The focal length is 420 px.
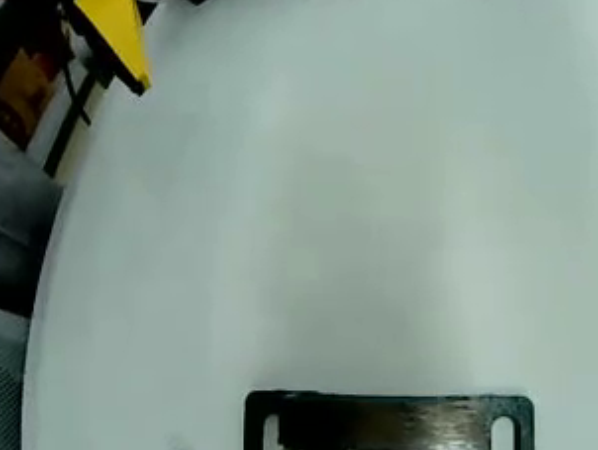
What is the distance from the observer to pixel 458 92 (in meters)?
0.247

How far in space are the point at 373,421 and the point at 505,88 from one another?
0.221 meters

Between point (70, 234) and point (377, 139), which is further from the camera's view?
point (70, 234)

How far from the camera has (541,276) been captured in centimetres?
18.6

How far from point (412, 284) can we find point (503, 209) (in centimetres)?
6.6

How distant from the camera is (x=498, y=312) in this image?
18.4 cm

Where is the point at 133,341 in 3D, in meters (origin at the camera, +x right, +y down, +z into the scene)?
(-0.099, 0.063, 0.226)

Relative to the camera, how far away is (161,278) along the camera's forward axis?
0.781ft

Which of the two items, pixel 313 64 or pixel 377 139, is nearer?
pixel 377 139

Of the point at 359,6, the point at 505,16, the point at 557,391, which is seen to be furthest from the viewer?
the point at 359,6

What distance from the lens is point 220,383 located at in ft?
0.666

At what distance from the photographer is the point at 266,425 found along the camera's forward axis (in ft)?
0.608

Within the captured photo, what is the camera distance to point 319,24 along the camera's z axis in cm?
30.5

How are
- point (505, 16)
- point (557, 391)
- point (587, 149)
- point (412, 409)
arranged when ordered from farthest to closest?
point (505, 16) → point (587, 149) → point (557, 391) → point (412, 409)

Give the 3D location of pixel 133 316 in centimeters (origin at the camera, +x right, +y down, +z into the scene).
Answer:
(-10.0, 5.0, 23.3)

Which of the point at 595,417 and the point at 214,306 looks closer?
the point at 595,417

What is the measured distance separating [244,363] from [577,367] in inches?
6.59

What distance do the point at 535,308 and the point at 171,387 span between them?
0.195 m

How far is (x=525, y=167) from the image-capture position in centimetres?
21.4

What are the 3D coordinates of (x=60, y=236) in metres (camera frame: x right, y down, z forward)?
(-0.179, 0.003, 0.277)

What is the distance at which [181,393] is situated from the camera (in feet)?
0.675

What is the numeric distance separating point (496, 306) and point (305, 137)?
148mm

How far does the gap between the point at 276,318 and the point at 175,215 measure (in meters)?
0.096
